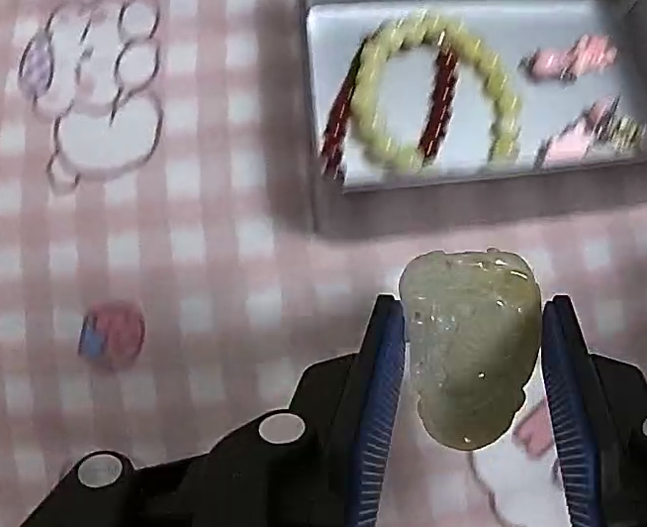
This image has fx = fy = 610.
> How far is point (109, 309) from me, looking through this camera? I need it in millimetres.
~205 millimetres
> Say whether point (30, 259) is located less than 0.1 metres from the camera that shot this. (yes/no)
no
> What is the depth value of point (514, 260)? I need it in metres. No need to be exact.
~0.12 metres
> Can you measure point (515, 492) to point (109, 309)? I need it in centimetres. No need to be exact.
~15 centimetres
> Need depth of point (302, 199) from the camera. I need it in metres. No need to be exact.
~0.21 metres
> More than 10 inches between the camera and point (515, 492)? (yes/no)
no
